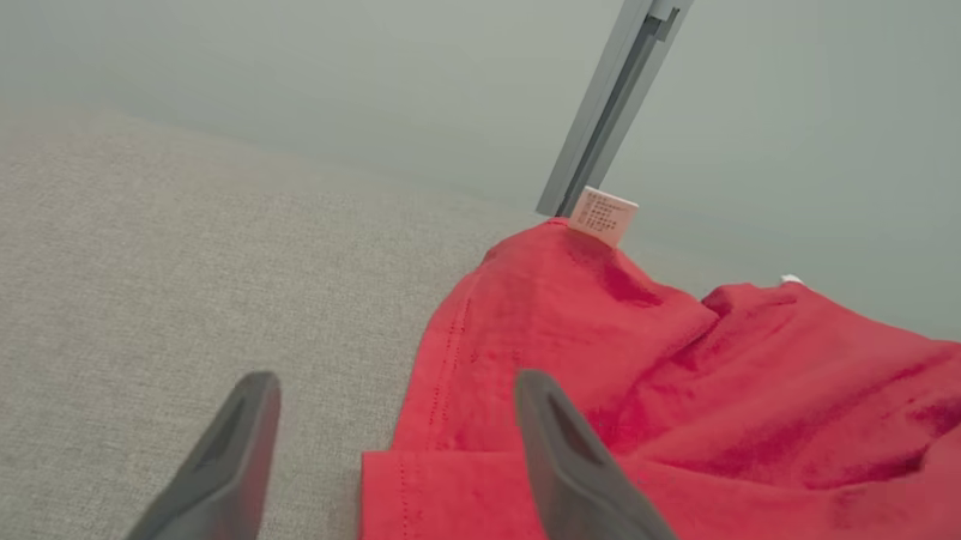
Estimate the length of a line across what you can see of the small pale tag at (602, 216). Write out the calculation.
Real size: about 2.8 cm
Endpoints: (575, 203), (628, 228)
Size in pixels = sqrt((628 - 575)^2 + (228 - 203)^2) = 59 px
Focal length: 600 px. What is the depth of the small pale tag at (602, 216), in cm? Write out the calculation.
Distance = focal length * real size / size in pixels = 600 * 2.8 / 59 = 28.5 cm
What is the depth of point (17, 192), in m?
0.293
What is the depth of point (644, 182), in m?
0.761
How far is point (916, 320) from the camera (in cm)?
85.9
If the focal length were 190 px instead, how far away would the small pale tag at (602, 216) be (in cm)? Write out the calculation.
Distance = focal length * real size / size in pixels = 190 * 2.8 / 59 = 9.0 cm
